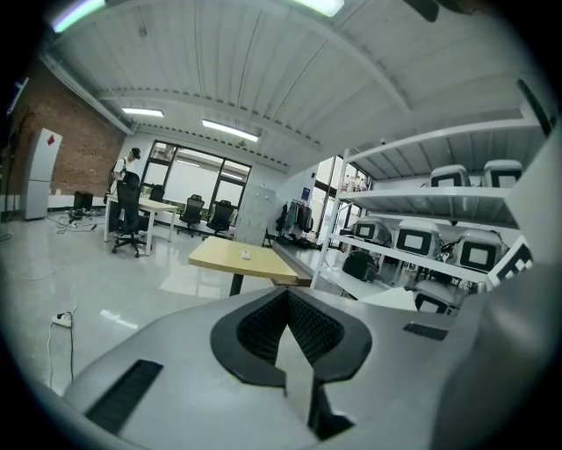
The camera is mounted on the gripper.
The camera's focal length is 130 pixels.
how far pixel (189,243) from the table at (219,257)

about 2.65 meters

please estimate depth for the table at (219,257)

about 0.67 meters

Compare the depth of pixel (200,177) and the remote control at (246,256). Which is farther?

pixel (200,177)

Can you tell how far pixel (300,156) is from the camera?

about 3.46 meters

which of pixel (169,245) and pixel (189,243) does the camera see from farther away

pixel (189,243)

